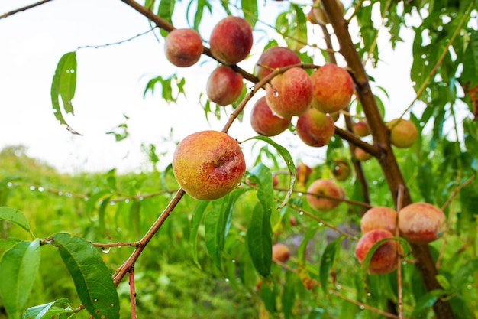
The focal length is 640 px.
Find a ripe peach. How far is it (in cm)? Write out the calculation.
Position in the image: (208, 164)
Edges: (172, 167), (244, 162)
Apparent size = sqrt((244 - 172)^2 + (167 - 162)^2) = 72 px
Actual size ≈ 6.5 cm
Distance = focal length * actual size / apparent size = 640 * 6.5 / 72 = 57.8 cm
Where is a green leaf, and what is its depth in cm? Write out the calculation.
Position in the image: (64, 87)
Edges: (62, 123), (66, 53)
Apparent size = sqrt((66 - 62)^2 + (123 - 53)^2) = 70 px
Actual size ≈ 8.4 cm
Distance = focal length * actual size / apparent size = 640 * 8.4 / 70 = 76.8 cm
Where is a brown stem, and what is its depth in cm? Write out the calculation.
Position in the image: (146, 239)
Edges: (114, 284), (182, 190)
Apparent size = sqrt((182 - 114)^2 + (284 - 190)^2) = 116 px
Actual size ≈ 10.0 cm
Distance = focal length * actual size / apparent size = 640 * 10.0 / 116 = 55.2 cm
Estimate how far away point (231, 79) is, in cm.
81.6
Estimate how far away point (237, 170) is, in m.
0.590
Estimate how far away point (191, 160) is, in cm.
57.8
